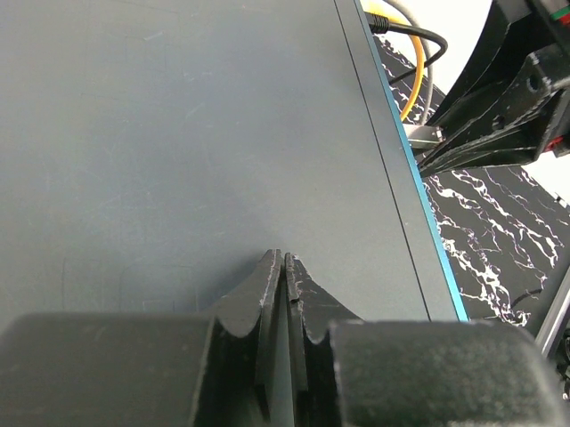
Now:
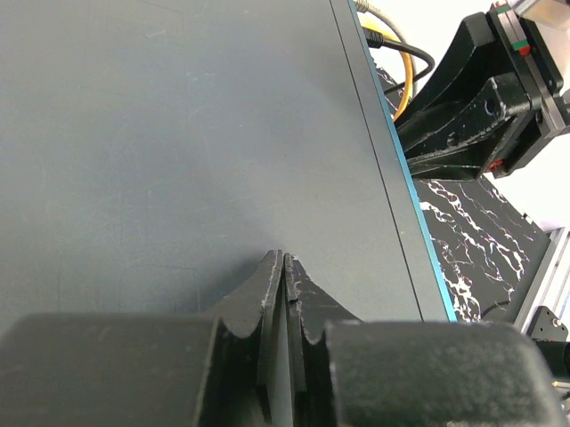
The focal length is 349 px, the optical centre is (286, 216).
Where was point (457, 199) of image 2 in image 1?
[482, 185]
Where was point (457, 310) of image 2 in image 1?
[484, 299]
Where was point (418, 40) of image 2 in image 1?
[437, 20]
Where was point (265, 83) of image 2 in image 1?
[263, 78]
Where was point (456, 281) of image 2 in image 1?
[483, 270]
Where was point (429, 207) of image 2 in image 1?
[453, 194]
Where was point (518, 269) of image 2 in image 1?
[552, 256]
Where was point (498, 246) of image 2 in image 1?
[528, 232]
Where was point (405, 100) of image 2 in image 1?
[418, 85]
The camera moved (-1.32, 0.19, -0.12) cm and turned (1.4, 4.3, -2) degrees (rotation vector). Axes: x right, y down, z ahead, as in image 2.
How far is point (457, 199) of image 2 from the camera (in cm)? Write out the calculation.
In image 1: (482, 185)
Lens distortion: small
With the camera's turn undone = (482, 185) rotated by (-1.4, -4.3, 2) degrees = (449, 201)
Shift in x = 449 - 457 = -8 px, too small to triangulate
Depth ≈ 66.0 cm
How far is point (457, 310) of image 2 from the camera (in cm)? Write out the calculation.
In image 1: (484, 299)
Lens distortion: small
With the camera's turn undone = (484, 299) rotated by (-1.4, -4.3, 2) degrees = (449, 311)
Shift in x = 449 - 457 = -8 px, too small to triangulate
Depth ≈ 57.9 cm
